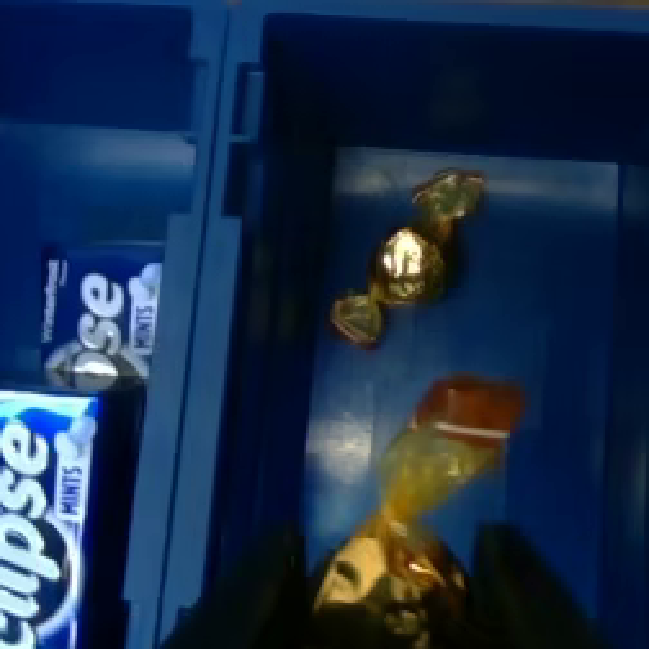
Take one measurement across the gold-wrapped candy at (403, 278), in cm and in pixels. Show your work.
Real size ≈ 5.8 cm
Edge pixels: (357, 343), (478, 173)
Size in the image = √((478 - 357)² + (343 - 173)²) = 209 px
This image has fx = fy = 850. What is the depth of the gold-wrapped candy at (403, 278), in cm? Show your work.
Distance = focal length · real size / size in the image = 850 · 5.8 / 209 = 23.6 cm
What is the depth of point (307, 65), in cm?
19.3
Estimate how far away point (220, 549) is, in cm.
16.4
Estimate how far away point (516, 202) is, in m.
0.239
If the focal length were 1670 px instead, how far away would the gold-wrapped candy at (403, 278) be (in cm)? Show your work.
Distance = focal length · real size / size in the image = 1670 · 5.8 / 209 = 46.3 cm
